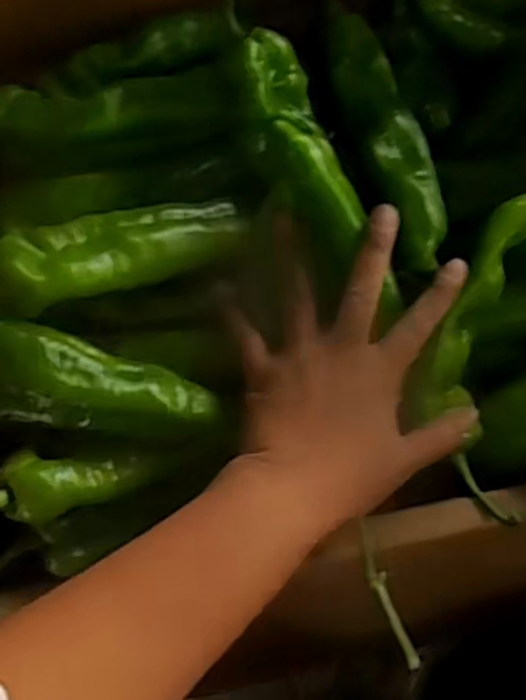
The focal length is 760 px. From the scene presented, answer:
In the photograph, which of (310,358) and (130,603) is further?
(310,358)

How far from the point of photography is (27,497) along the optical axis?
1.309ft

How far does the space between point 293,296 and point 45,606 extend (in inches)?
7.83

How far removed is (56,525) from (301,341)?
17.2cm

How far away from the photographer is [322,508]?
0.377m

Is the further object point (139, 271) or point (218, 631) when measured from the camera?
point (139, 271)

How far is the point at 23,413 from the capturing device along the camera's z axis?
1.306 feet

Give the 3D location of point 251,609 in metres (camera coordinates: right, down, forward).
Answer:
(-0.005, 0.122, 0.356)

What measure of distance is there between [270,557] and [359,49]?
0.301 metres

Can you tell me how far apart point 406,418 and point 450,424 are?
0.079 feet

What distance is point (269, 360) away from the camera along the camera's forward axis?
1.373ft

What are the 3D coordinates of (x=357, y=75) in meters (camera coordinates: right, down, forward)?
(0.057, -0.166, 0.459)

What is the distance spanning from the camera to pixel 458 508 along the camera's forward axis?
1.429 feet

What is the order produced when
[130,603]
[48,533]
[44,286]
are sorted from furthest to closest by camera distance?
[48,533], [44,286], [130,603]

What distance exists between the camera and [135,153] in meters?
0.459

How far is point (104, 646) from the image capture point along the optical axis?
333 millimetres

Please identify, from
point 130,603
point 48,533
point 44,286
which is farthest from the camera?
point 48,533

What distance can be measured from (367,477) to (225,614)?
0.330ft

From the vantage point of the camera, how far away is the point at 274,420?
39.9 centimetres

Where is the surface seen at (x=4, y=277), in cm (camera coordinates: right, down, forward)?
(-13.1, -3.7, 39.4)

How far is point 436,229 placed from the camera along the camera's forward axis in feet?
1.423

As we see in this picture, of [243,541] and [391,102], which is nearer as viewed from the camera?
[243,541]

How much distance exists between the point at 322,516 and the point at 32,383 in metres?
0.161
